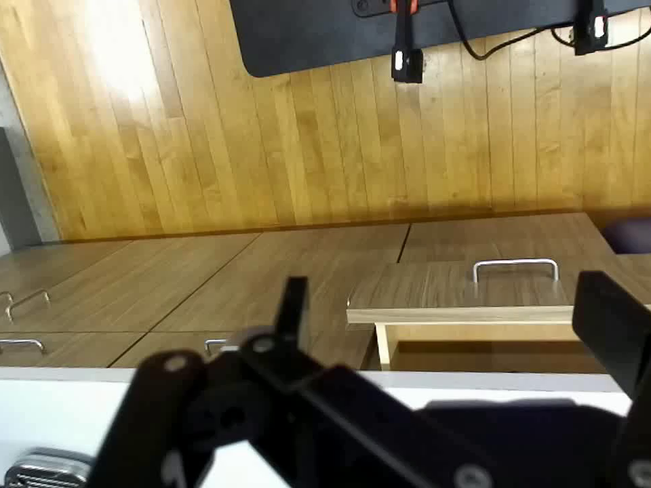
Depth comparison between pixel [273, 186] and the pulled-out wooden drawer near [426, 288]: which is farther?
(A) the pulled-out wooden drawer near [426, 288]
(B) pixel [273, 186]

(B) pixel [273, 186]

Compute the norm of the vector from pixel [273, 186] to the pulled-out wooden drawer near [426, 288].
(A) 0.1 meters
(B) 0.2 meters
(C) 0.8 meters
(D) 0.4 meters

(C) 0.8 meters

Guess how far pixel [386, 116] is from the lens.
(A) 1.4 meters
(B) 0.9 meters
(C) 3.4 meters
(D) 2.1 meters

(A) 1.4 meters

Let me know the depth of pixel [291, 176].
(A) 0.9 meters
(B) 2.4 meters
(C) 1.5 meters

(C) 1.5 meters

